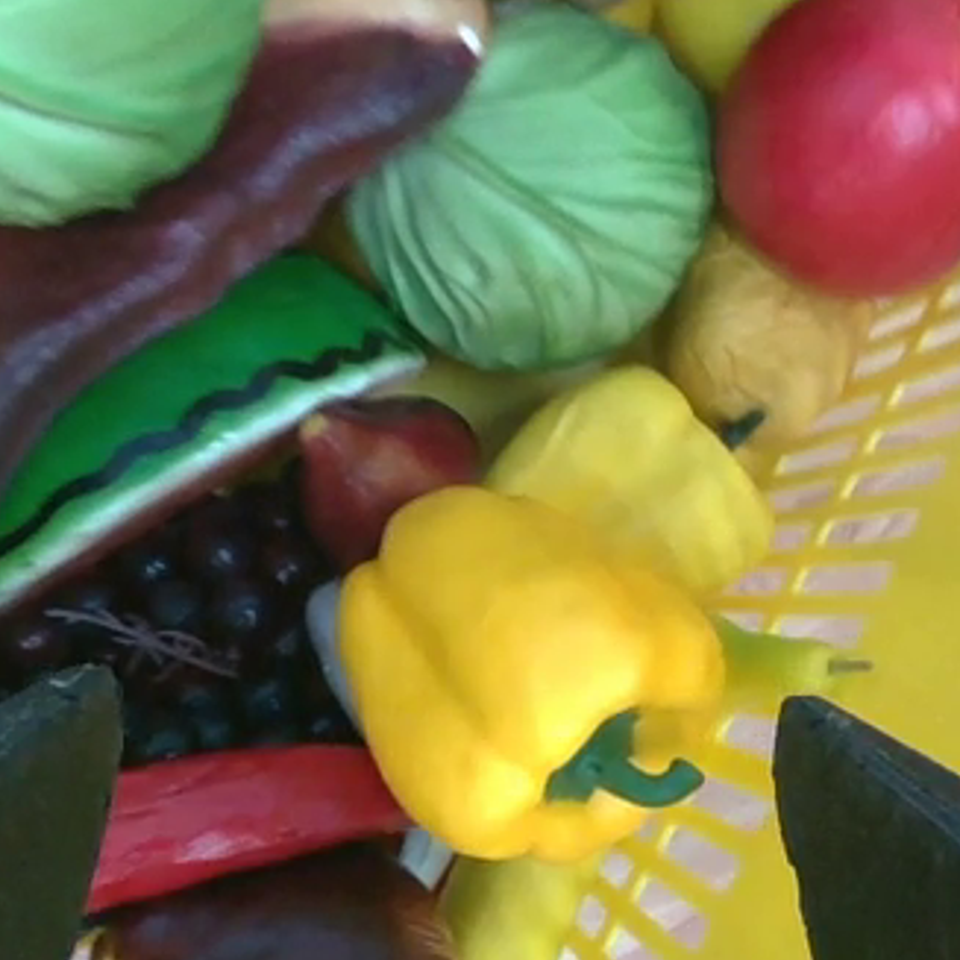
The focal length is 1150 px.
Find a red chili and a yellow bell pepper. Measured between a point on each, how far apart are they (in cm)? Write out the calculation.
Red chili: at (230, 811), depth ≈ 24.9 cm
Yellow bell pepper: at (529, 673), depth ≈ 23.2 cm
Gap across the image ≈ 7.1 cm
Depth gap = 24.9 - 23.2 = 1.7 cm
Straight-line distance = √(gap across the image² + depth gap²) = √(7.1² + 1.7²) = 7.3 cm
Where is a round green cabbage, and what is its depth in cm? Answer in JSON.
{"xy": [13, 27], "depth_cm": 18.8}
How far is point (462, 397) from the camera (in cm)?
33.7
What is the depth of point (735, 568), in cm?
30.5
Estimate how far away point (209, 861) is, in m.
0.245
